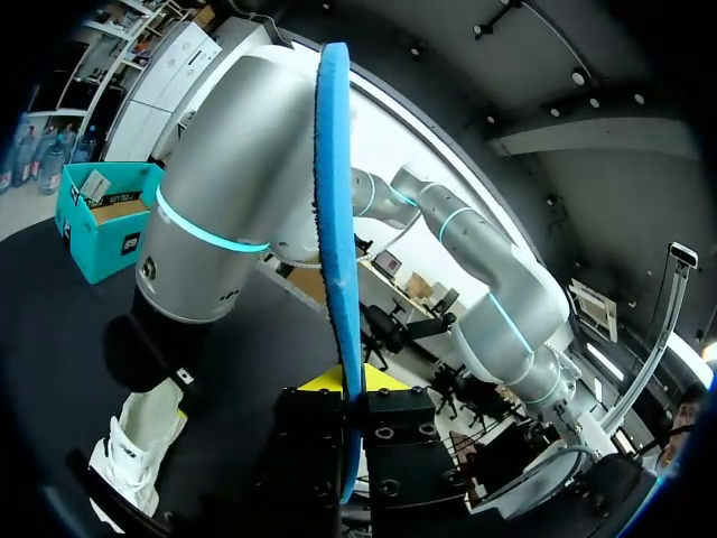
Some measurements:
**Question:** Give me the range from the camera to the surface at (529, 303).
A. 17.3 in
B. 29.8 in
C. 51.5 in
D. 10.0 in
**Answer:** D

**Question:** Depth to the surface at (368, 144), please.
A. 64.5 in
B. 111.0 in
**Answer:** B

**Question:** Quick sanity check: the surface at (525, 193) more than 46 in out from the camera?
A. Yes
B. No
**Answer:** A

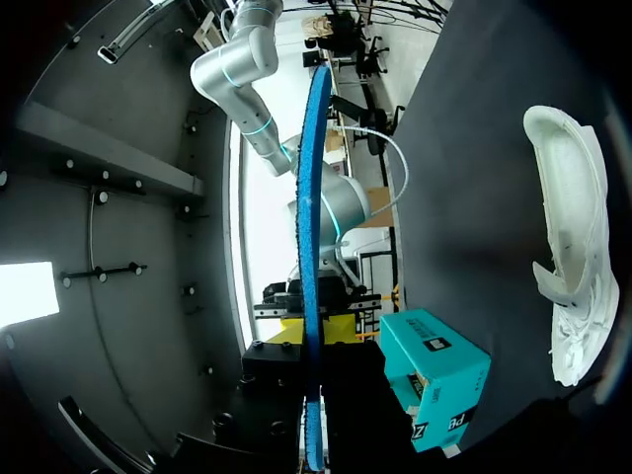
**Question:** Give me the range from the camera to the surface at (208, 126).
A. 258.0 in
B. 119.3 in
C. 557.8 in
**Answer:** B

**Question:** Depth to the surface at (179, 252), please.
A. 38.8 in
B. 108.3 in
C. 64.8 in
**Answer:** B

**Question:** Quick sanity check: the surface at (211, 318) more than 60 in out from the camera?
A. Yes
B. No
**Answer:** A

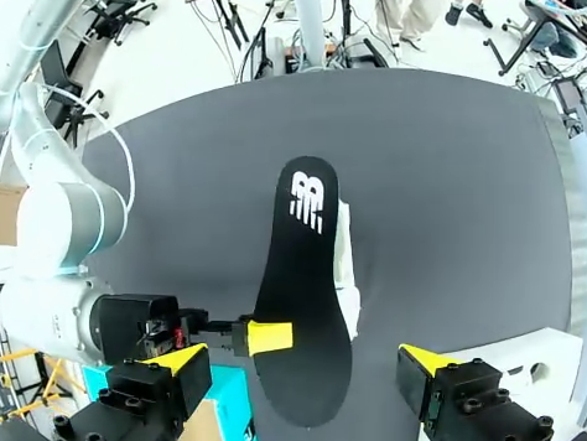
**Question:** Give me the range from the camera to the surface at (274, 135).
A. 160.6 in
B. 22.1 in
C. 82.9 in
D. 42.8 in
**Answer:** B

**Question:** Depth to the surface at (383, 143), please.
A. 11.4 in
B. 20.5 in
**Answer:** B

**Question:** Quick sanity check: the surface at (465, 314) more than 35 in out from the camera?
A. Yes
B. No
**Answer:** B

